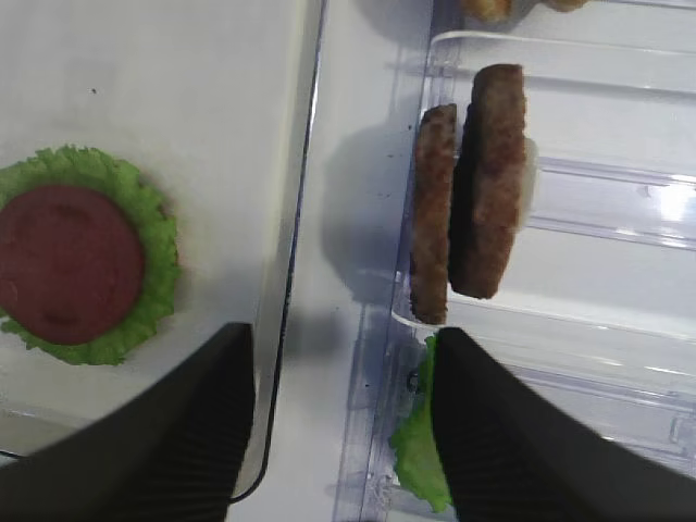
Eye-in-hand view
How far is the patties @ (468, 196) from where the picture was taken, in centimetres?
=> About 17.8 centimetres.
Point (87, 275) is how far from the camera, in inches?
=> About 10.7 inches.
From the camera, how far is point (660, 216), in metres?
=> About 0.257 metres.
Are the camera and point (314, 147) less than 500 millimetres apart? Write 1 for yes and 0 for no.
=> 1
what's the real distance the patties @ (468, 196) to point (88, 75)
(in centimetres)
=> About 22.5 centimetres.
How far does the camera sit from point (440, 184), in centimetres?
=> About 17.6 centimetres.
